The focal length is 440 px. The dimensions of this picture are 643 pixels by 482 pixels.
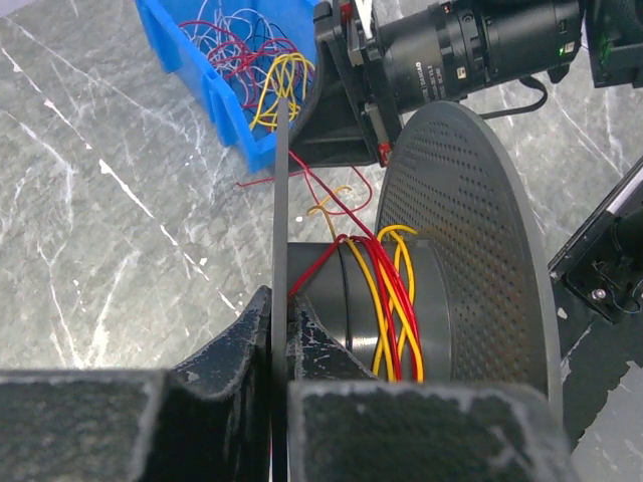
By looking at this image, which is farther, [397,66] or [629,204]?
[629,204]

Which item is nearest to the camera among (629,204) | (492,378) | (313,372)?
(313,372)

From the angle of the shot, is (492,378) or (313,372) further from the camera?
(492,378)

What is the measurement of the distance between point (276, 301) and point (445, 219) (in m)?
0.088

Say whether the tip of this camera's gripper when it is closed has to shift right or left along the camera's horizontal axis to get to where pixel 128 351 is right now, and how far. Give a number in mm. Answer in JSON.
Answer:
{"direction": "left", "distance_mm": 174}

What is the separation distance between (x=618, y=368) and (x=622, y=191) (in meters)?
0.217

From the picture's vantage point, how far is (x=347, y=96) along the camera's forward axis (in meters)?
0.282

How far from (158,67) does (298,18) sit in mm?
193

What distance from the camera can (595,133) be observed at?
56.4 cm

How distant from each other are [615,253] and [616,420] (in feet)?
0.564

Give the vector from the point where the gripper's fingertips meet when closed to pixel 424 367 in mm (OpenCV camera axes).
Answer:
(48, 26, 5)

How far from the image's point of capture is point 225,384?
2.69 inches

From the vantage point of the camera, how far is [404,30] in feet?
0.844

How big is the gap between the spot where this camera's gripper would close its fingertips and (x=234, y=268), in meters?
0.311

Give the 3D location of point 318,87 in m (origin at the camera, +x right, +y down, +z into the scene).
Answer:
(-0.002, -0.096, 0.273)

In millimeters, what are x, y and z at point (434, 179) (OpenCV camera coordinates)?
(46, -25, 178)

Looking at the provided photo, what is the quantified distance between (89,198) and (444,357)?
43.9 centimetres

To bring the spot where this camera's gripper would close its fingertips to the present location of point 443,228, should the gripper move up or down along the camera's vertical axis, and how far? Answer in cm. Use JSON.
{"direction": "up", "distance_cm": 2.3}

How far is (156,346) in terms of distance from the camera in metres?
0.411

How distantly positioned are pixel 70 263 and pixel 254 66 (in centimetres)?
31.1

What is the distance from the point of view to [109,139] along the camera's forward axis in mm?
497

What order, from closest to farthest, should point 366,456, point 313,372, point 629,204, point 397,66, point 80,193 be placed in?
1. point 366,456
2. point 313,372
3. point 397,66
4. point 80,193
5. point 629,204

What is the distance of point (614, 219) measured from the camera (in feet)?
1.635

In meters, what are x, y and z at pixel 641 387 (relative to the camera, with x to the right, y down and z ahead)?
(0.317, 0.145, 0.437)

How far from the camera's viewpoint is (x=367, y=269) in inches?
6.57

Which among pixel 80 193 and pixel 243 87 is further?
pixel 243 87

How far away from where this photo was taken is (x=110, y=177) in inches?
18.80
